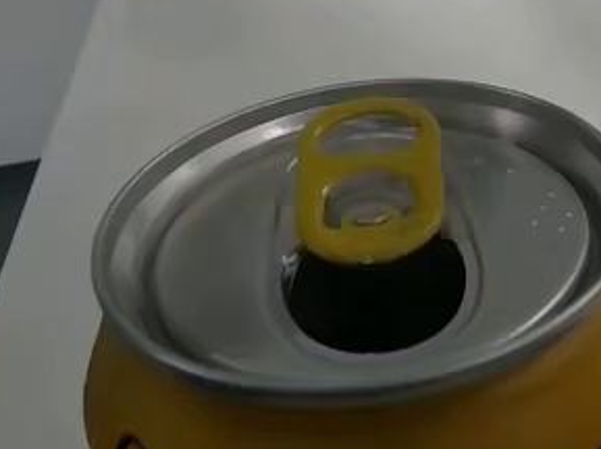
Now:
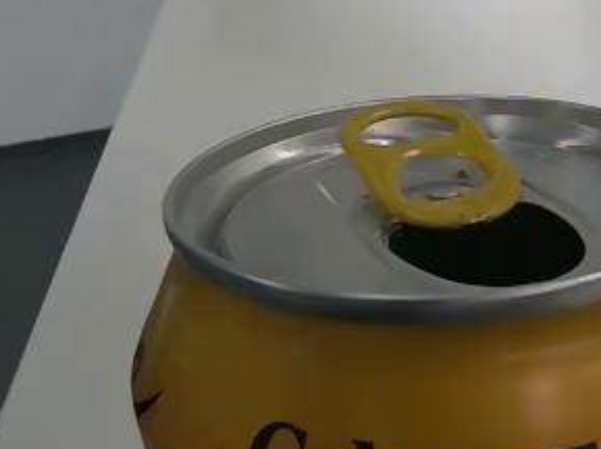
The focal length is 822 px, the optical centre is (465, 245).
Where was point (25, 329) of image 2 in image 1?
out of view
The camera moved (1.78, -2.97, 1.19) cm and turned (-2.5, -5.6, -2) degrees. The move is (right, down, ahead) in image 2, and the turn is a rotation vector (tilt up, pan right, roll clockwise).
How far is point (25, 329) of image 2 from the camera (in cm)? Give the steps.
Match in image 1: out of view, so can't triangulate
Depth ~ 152.0 cm
